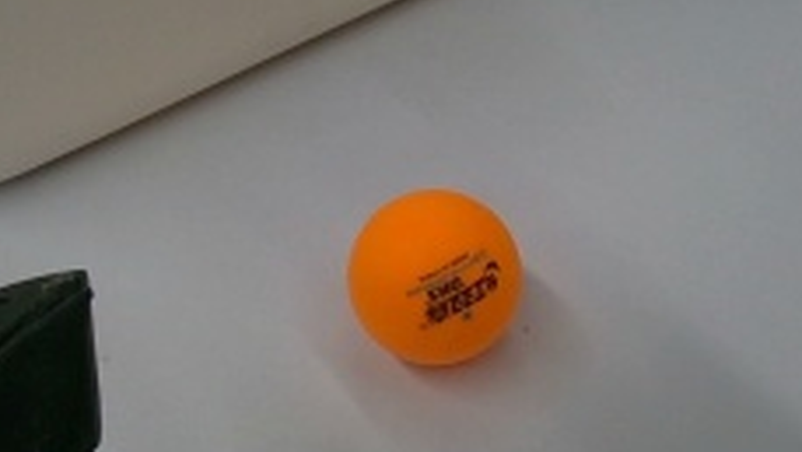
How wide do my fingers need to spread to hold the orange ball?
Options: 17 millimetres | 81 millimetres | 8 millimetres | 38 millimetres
38 millimetres
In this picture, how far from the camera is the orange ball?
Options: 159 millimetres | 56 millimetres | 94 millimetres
159 millimetres
